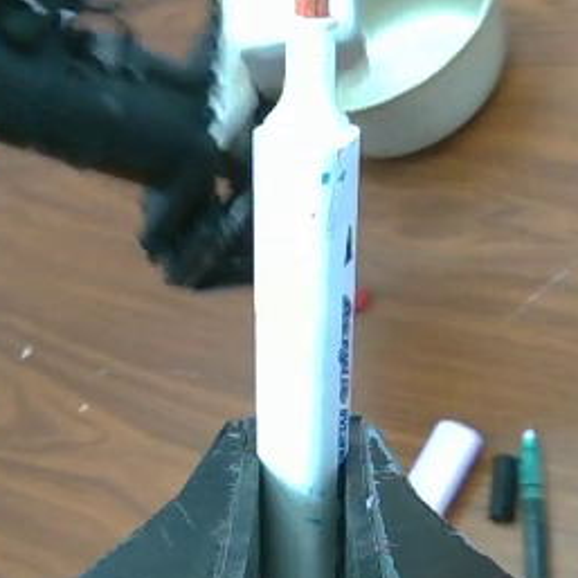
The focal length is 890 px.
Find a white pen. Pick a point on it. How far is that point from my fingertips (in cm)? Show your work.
Where the fingertips would meet: pixel (304, 442), depth ≈ 14.9 cm
White pen: pixel (306, 140), depth ≈ 9.8 cm
Forward = object depth − fingertip depth = 9.8 − 14.9 = -5.1 cm
Right of the fingertips ≈ 0.1 cm
Down from the fingertips ≈ -4.0 cm
Straight-line distance = √(forward² + right² + down²) = √((-5.1)² + 0.1² + (-4.0)²) = 6.5 cm
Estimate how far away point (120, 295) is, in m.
0.614
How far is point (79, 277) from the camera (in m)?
0.646
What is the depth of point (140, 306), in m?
0.598
